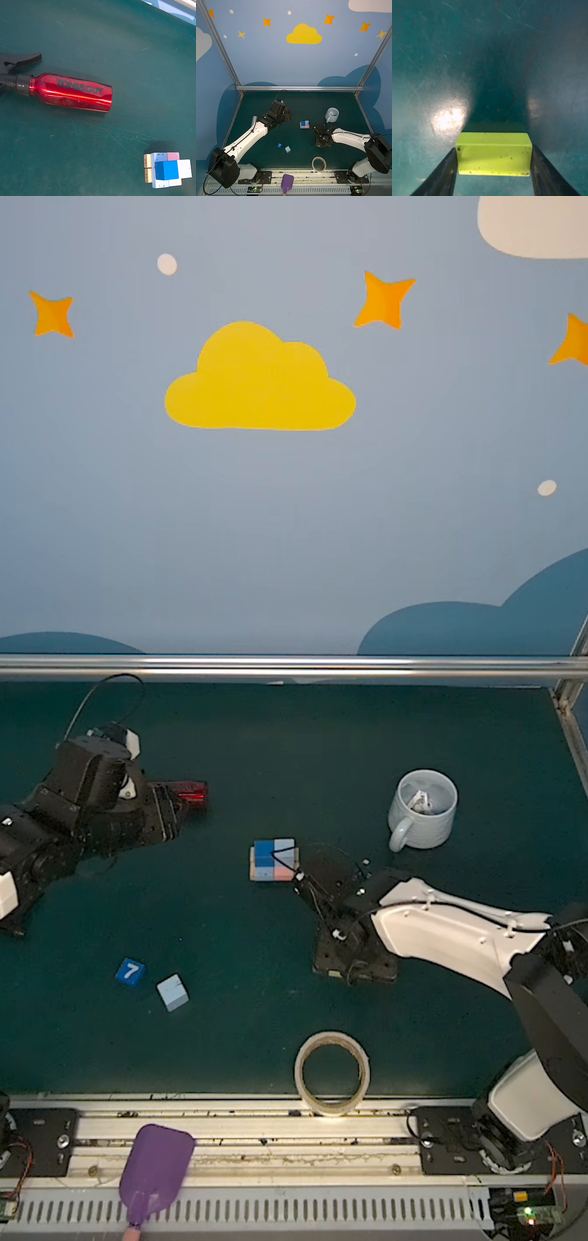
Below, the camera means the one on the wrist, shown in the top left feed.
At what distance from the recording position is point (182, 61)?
393 millimetres

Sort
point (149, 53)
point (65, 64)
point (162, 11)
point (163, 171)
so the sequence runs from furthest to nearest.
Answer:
1. point (162, 11)
2. point (149, 53)
3. point (65, 64)
4. point (163, 171)

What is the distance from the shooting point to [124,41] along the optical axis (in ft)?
1.221

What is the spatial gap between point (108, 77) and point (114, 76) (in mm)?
15

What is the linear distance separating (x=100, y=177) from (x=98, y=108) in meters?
0.110

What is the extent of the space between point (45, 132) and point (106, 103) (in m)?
0.105

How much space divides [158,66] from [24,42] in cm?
26.5

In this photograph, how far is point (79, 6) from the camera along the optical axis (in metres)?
0.378

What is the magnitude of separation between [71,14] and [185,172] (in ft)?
1.185

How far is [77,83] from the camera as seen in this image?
0.870 feet

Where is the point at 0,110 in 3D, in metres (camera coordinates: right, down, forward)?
(-0.136, 0.021, 0.279)

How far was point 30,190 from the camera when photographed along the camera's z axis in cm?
24.4

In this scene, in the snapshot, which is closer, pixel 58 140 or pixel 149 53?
pixel 58 140

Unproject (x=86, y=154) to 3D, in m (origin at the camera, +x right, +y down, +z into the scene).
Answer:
(-0.019, 0.091, 0.272)

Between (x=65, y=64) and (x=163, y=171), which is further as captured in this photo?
(x=65, y=64)

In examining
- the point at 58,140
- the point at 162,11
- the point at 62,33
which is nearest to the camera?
the point at 58,140

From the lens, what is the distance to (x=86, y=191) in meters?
0.251

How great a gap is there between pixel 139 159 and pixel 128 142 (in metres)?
0.038

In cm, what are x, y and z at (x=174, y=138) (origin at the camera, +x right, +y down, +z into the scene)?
(16.7, 8.4, 31.0)

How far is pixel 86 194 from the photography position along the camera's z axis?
0.249 metres

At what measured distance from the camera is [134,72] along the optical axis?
0.350m

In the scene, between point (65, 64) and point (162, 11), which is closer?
point (65, 64)

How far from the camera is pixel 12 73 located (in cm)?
29.8
